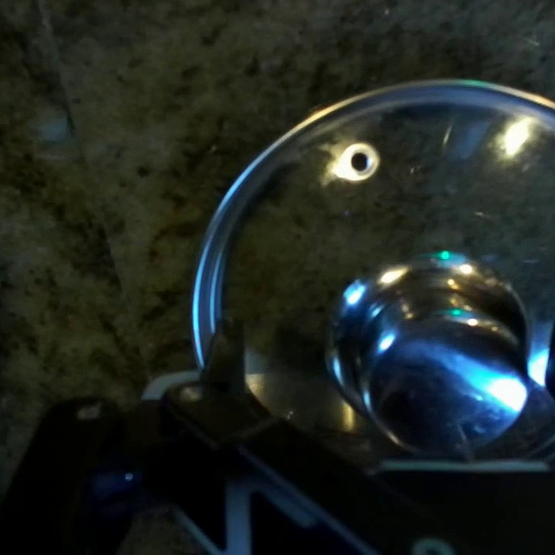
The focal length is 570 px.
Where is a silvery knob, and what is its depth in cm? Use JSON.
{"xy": [445, 377], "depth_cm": 14.6}
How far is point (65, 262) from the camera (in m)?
0.195
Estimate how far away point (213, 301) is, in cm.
19.2
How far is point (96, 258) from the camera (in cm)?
19.3
